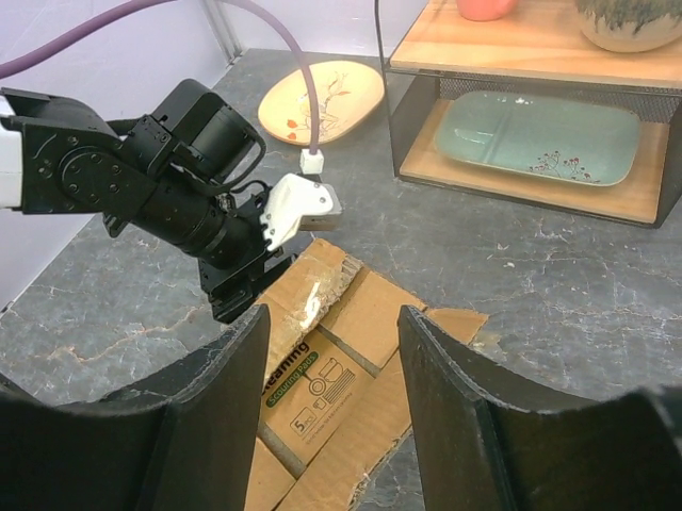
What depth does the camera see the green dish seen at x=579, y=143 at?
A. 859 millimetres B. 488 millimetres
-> B. 488 millimetres
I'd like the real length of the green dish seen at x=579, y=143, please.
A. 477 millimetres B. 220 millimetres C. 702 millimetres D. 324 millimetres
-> B. 220 millimetres
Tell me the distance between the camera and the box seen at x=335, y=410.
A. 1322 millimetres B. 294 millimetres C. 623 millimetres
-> B. 294 millimetres
